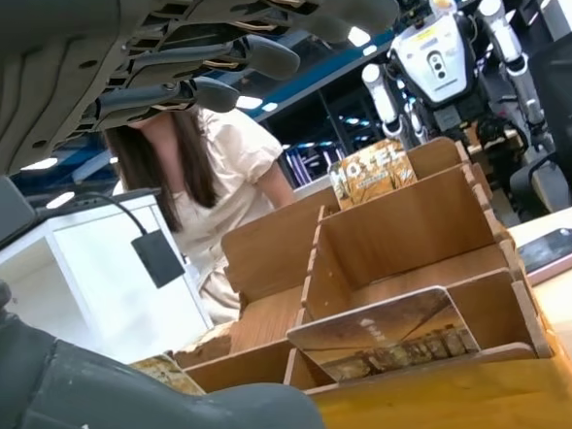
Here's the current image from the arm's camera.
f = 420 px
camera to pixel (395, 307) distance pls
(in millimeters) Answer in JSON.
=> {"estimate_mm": 117}
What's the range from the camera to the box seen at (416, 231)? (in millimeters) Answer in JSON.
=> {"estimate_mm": 241}
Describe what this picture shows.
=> A robot's dark hand hovers near a brown compartmented organizer holding printed cards, with a person in a light top and another robot in the background.
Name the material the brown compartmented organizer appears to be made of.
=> Thin wood
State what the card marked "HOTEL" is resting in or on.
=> The brown compartmented organizer
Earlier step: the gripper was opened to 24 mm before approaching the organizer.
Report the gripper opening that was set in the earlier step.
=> The gripper was opened to 24 mm.
